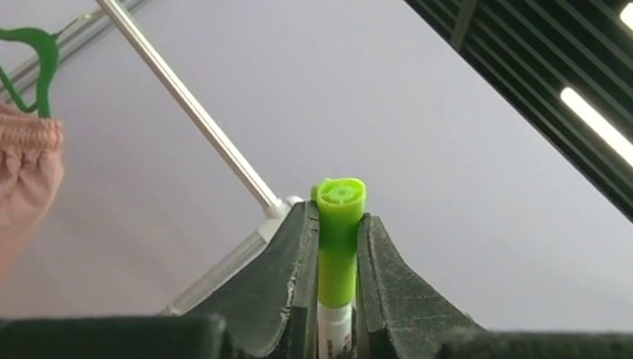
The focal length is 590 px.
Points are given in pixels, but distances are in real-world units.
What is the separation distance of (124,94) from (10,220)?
1.567 feet

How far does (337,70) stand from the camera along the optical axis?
946mm

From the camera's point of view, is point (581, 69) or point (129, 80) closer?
point (129, 80)

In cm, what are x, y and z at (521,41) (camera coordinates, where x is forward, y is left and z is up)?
(282.0, -99.9, 67.0)

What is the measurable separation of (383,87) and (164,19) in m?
0.384

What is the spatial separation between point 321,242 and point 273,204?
56.1 centimetres

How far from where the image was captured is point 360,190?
13.6 cm

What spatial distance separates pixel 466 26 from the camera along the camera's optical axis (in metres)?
3.101

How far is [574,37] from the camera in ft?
8.093

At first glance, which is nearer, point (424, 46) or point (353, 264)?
point (353, 264)

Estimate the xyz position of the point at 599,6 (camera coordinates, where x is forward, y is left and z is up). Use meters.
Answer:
(2.203, -1.092, 0.667)

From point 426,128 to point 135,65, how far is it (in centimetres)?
48.4

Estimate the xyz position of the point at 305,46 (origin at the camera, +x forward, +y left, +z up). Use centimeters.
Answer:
(96.1, 1.7, 21.8)

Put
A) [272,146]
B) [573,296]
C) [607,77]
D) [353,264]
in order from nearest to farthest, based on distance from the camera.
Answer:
[353,264] < [573,296] < [272,146] < [607,77]

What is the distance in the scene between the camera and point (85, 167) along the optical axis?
936 mm

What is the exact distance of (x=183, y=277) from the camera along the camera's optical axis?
0.887 meters

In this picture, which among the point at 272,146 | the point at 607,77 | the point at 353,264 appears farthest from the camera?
the point at 607,77

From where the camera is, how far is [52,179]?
54.2 centimetres

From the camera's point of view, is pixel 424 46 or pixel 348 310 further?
pixel 424 46

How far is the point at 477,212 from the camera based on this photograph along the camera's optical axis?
0.875 m

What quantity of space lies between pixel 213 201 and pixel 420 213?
313mm

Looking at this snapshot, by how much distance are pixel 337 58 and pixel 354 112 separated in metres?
0.097

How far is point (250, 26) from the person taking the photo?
3.200 ft
